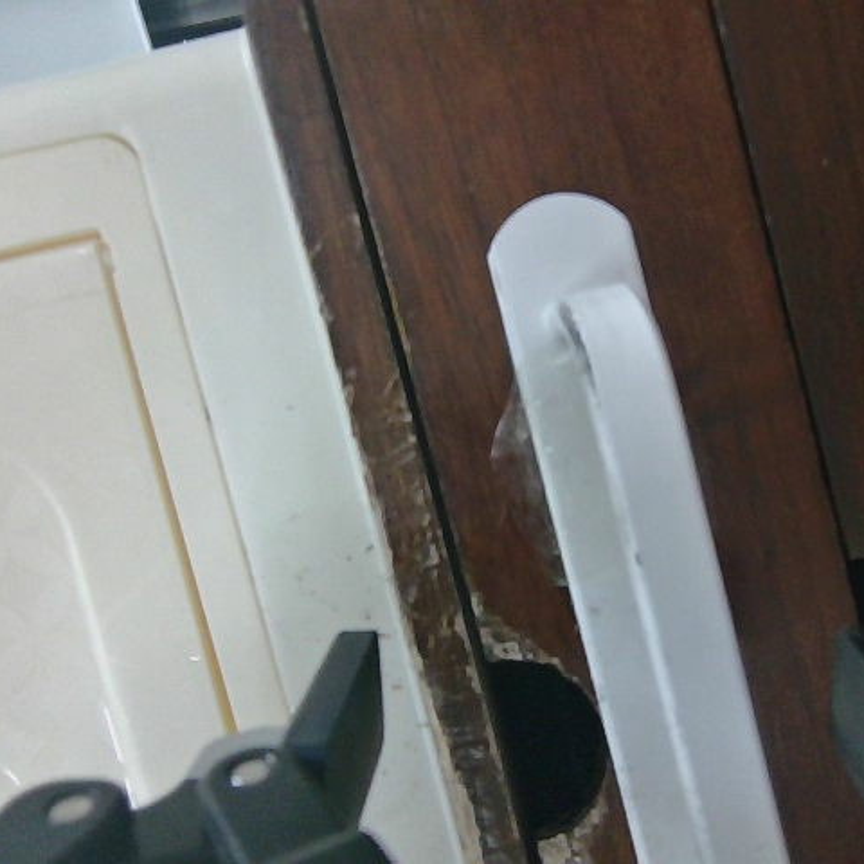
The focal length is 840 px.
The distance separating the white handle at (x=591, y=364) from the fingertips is 0.054 m.
